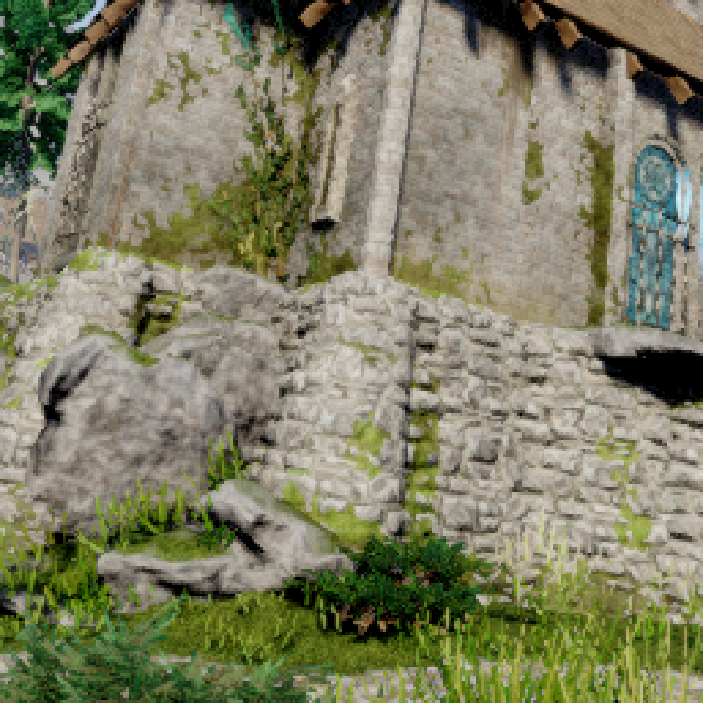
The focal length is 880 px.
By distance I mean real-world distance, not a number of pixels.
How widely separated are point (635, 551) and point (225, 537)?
6.51 metres

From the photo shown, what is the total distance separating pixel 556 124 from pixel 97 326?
8907 millimetres

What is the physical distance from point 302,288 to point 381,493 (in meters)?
4.26

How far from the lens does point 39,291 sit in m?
16.8

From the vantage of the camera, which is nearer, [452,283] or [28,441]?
[28,441]

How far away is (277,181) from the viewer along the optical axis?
16.0 m

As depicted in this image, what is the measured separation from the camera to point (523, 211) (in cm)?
1524

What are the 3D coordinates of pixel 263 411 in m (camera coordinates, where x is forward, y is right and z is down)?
(13.37, -1.31, 0.81)

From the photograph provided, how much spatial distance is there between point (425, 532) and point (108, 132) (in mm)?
9736

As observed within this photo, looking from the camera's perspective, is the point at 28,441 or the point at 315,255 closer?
the point at 28,441

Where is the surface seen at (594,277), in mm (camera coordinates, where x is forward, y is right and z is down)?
(15933, 4415, -1434)

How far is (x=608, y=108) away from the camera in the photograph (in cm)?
1629

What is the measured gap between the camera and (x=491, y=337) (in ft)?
46.0

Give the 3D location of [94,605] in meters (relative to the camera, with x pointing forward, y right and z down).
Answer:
(10.54, -2.95, 2.82)

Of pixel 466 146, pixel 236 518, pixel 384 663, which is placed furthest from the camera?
pixel 466 146

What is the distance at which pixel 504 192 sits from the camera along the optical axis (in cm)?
1502

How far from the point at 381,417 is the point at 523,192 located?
557 cm

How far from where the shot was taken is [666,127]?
687 inches

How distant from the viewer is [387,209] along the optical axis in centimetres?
1345

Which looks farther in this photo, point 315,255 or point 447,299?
point 315,255

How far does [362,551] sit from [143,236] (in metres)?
6.58

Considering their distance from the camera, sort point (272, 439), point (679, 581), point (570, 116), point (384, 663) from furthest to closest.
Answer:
1. point (570, 116)
2. point (679, 581)
3. point (272, 439)
4. point (384, 663)

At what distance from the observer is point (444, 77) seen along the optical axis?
14400 mm
